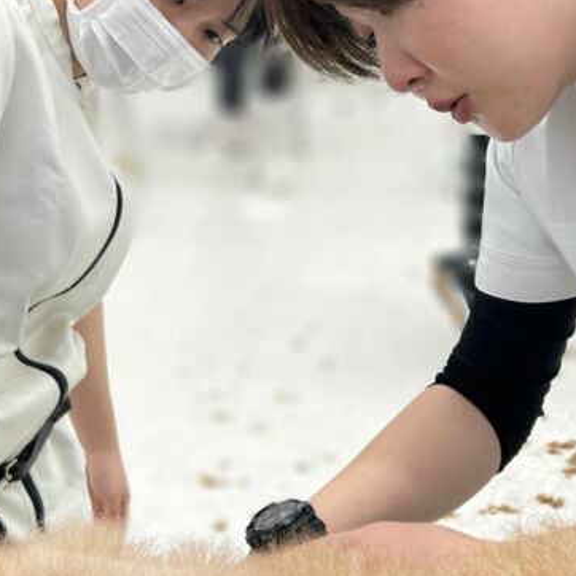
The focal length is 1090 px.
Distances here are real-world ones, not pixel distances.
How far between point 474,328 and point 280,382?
5.14 feet

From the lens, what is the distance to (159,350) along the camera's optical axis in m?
2.60

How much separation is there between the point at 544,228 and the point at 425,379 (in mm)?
1493

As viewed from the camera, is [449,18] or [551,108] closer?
[449,18]

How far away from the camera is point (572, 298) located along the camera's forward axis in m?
0.87

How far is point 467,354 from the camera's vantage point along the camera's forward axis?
2.82ft

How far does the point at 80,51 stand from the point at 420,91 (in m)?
0.41

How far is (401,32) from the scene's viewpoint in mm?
615

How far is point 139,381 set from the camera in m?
2.42

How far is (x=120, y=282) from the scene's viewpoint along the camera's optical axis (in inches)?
118

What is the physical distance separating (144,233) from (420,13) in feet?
9.26

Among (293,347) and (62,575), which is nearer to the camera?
(62,575)

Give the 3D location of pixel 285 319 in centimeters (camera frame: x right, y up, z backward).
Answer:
(-1, -8, -277)

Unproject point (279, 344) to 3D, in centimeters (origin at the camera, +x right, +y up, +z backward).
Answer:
(-2, -14, -261)

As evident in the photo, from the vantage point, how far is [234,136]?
406 centimetres

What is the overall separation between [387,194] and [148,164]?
2.94ft

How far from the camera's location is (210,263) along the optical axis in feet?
10.3

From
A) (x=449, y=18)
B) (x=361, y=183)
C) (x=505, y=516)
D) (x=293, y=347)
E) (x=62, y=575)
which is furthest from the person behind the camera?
(x=361, y=183)

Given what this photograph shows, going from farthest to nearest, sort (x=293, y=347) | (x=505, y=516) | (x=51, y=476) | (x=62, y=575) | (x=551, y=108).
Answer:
(x=293, y=347)
(x=51, y=476)
(x=505, y=516)
(x=551, y=108)
(x=62, y=575)

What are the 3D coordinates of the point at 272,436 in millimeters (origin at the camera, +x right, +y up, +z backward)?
(-30, -296, -2166)

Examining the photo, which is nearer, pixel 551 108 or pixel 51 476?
pixel 551 108

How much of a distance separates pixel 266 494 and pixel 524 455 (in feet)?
3.12

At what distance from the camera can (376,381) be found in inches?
92.9
